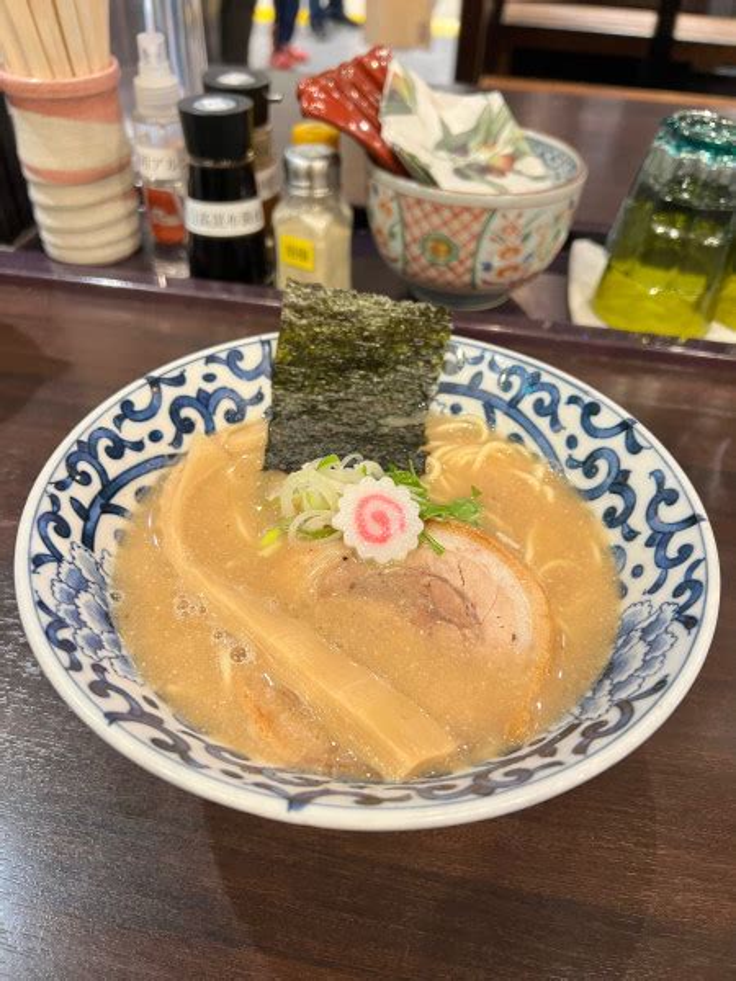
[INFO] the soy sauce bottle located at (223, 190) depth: 66.5 cm
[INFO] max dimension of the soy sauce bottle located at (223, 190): 10.7 cm
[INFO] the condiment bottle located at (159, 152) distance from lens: 70.5 cm
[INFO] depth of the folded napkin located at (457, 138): 70.0 cm
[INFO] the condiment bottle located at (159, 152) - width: 2.8 cm
